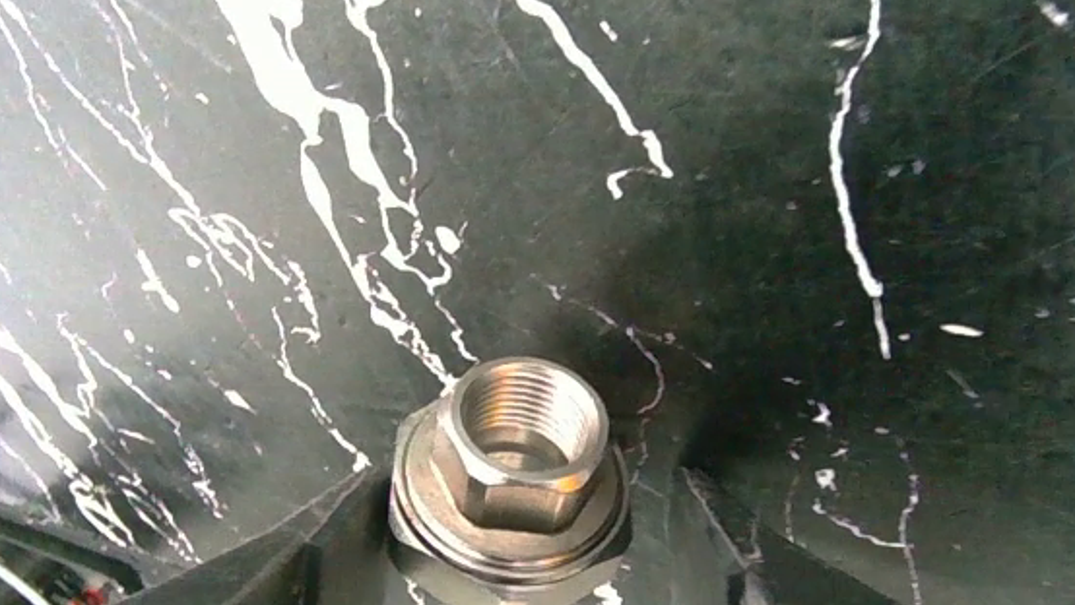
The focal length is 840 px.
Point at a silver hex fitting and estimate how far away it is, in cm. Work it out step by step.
Location: (509, 468)
Opposite edges: (390, 492), (627, 492)
Size in pixels = 627 - 390 = 237 px
Real size ≈ 3.7 cm
Depth = focal length × real size / size in pixels = 840 × 3.7 / 237 = 13.1 cm
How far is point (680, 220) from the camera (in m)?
0.117
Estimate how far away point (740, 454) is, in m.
0.141
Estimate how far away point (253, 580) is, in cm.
9.2
